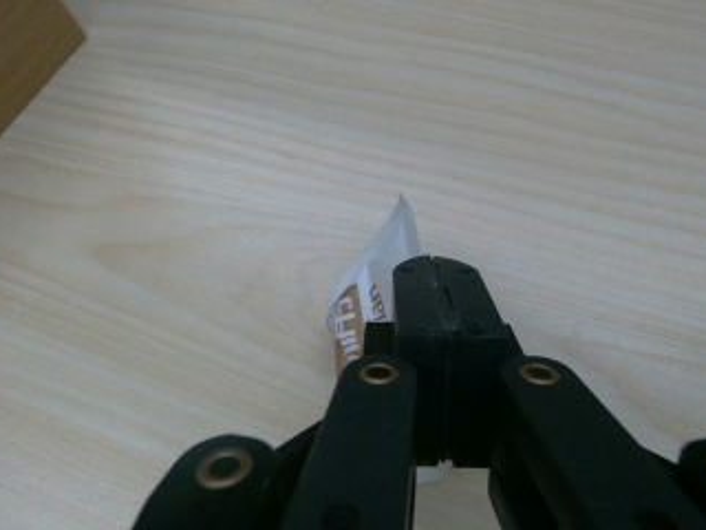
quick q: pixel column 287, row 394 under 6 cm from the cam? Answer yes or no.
no

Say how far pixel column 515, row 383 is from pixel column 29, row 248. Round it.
Around 18 cm.

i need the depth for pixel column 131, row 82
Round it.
Depth: 21 cm.

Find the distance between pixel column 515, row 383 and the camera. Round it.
Pixel column 515, row 383 sits about 7 cm away.

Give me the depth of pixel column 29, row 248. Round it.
Around 18 cm.

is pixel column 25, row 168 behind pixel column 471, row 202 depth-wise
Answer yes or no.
yes

